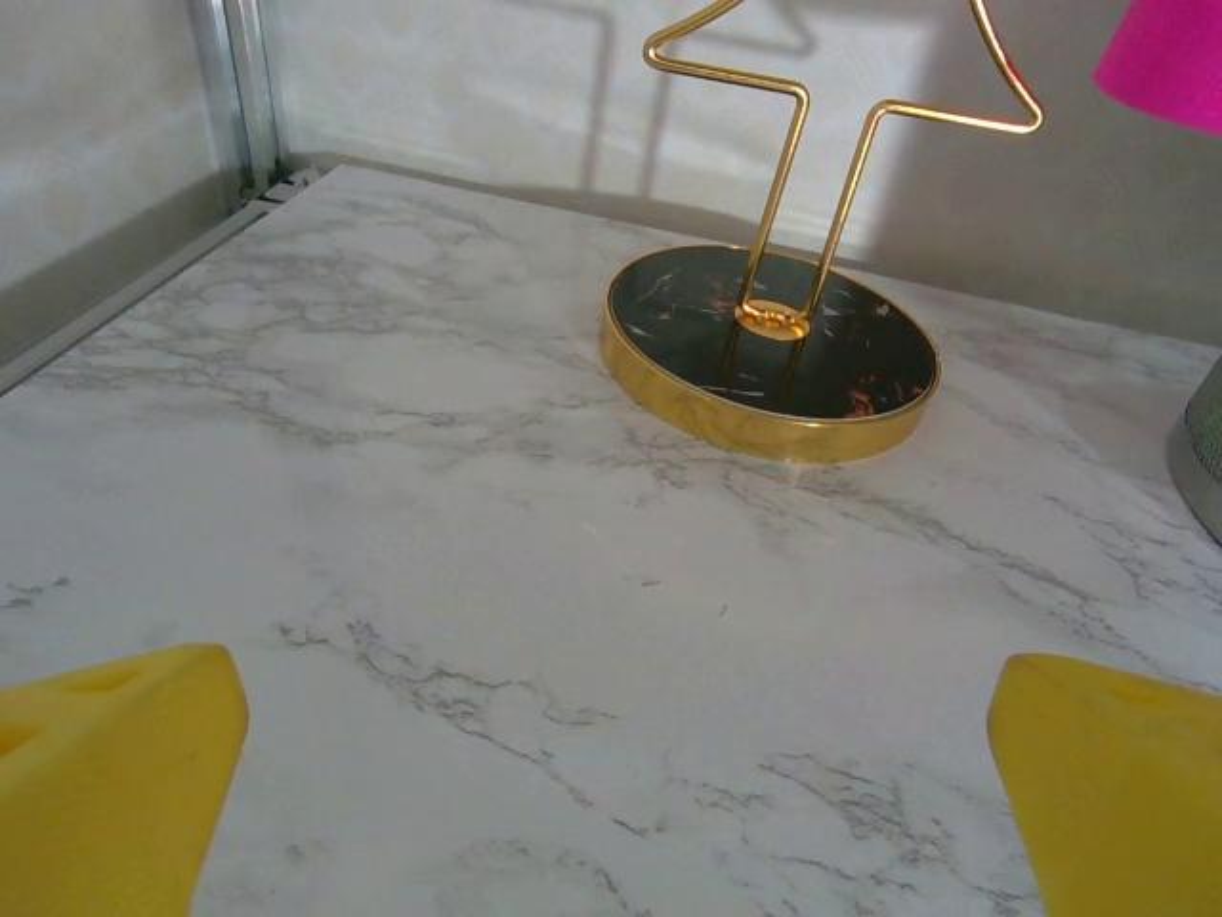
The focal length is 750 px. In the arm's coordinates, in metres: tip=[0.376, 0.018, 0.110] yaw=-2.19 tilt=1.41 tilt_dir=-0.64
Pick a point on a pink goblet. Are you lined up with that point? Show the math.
Pink goblet: at (1165, 58)
Where the gripper would land, going straight down: below the image
Offset right in the image ≈ 0.159 m
Offset up in the image ≈ 0.198 m
Image right, in the arm's axes = (cos(yaw), sin(yaw)) = (cos(-2.19), sin(-2.19)) = (-0.580, -0.814)
Image up, in the arm's axes = (-sin(yaw), cos(yaw)) = (0.814, -0.580)
Move = offset right × image right + offset up × image up = 0.159 × (-0.580, -0.814) + 0.198 × (0.814, -0.580) = (0.069, -0.244) m
Target = tip + move = (0.376, 0.018) + (0.069, -0.244) = (0.445, -0.226) m
Distance to move = √(0.069² + (-0.244)²) = 0.254 m
Lined up (within 0.02 m)? 0.254 ≥ 0.02, so no
